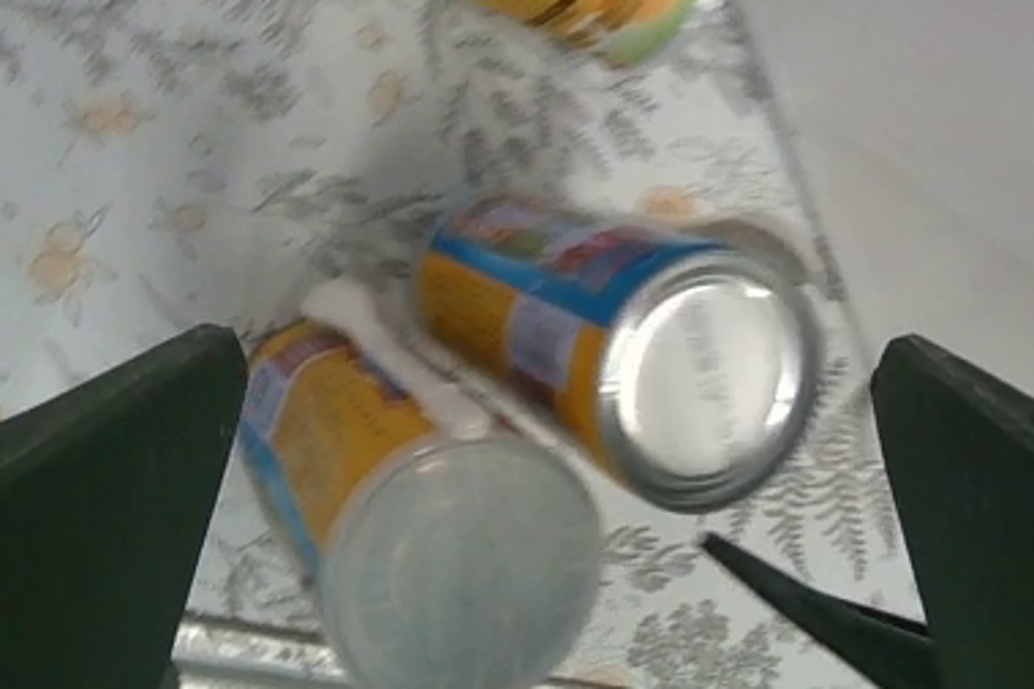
1. Quick one: the metal-topped can near (665, 344) narrower than 0.03 meters?
no
2. Given the metal-topped can near (665, 344), is the yellow-orange can near (447, 548) left or right of it in the image?
left
